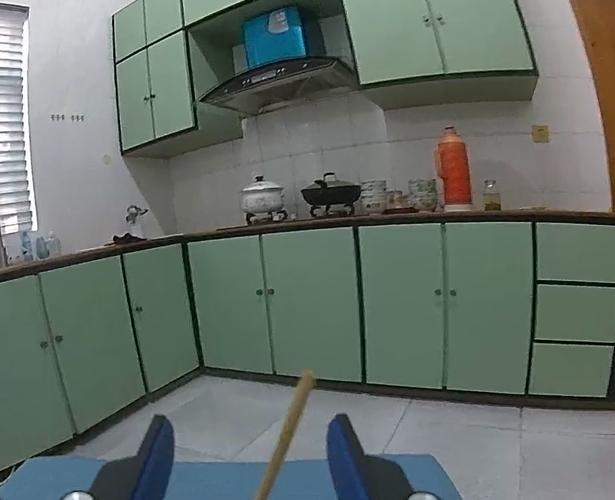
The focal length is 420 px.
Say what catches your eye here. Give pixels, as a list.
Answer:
- wooden-handled utensil (282,457)

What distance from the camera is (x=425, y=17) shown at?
1.533 meters

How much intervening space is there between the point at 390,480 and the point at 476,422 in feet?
5.100

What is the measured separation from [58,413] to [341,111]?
2.019 metres

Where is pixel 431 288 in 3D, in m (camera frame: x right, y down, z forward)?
(0.492, 0.139, 1.584)

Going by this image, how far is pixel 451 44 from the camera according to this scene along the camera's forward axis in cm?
151.0

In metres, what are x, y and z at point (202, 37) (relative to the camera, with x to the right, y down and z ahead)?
(-0.566, -1.288, 2.179)

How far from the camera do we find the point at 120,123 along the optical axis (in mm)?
2344

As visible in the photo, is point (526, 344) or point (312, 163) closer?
point (526, 344)

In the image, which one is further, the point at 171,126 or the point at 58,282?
the point at 171,126

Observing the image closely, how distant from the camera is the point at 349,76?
1.917m

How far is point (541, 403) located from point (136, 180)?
254.3cm

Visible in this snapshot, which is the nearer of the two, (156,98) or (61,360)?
(61,360)

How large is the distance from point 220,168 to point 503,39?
1832 mm

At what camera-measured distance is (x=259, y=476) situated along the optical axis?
17.20 inches

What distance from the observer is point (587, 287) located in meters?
1.305

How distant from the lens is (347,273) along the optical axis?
1737 mm

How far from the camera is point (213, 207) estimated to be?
8.650 ft
